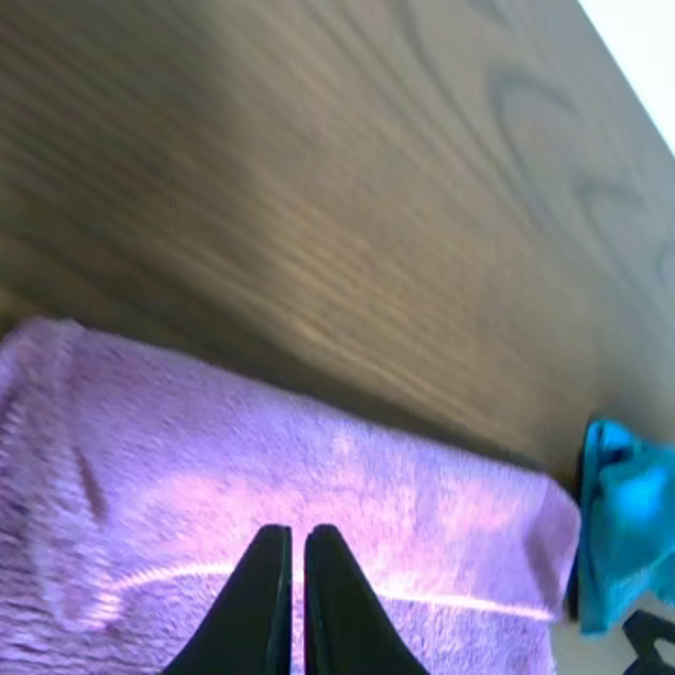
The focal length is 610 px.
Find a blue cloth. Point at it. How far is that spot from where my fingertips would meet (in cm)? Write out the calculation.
Where the fingertips would meet: pixel (288, 554), depth ≈ 9.5 cm
Blue cloth: pixel (657, 550), depth ≈ 34.3 cm
Forward = object depth - fingertip depth = 34.3 - 9.5 = 24.8 cm
Right of the fingertips ≈ 20.7 cm
Down from the fingertips ≈ 8.7 cm
Distance = √(forward² + right² + down²) = √(24.8² + 20.7² + 8.7²) = 33.5 cm
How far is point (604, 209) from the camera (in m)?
0.40
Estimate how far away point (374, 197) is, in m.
0.25
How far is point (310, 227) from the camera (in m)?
0.23
